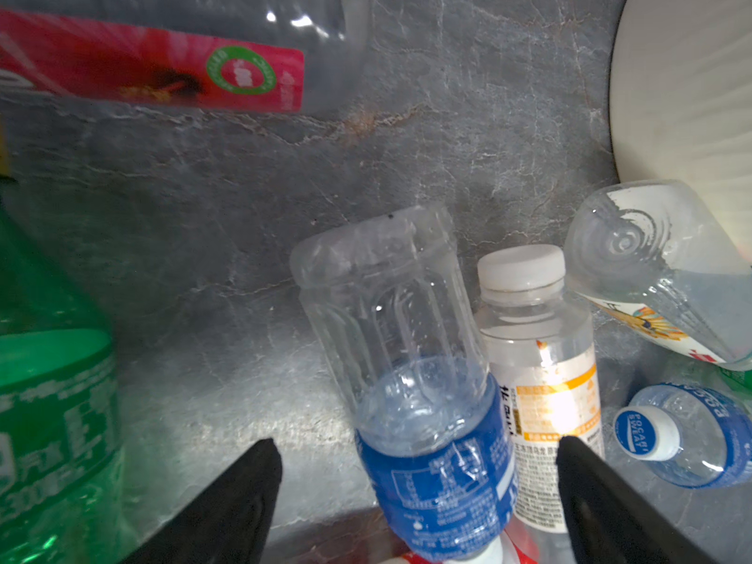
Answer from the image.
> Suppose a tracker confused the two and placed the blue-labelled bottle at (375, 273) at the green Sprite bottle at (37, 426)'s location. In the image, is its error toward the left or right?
left
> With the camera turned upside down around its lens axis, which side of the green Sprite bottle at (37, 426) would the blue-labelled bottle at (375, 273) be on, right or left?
left
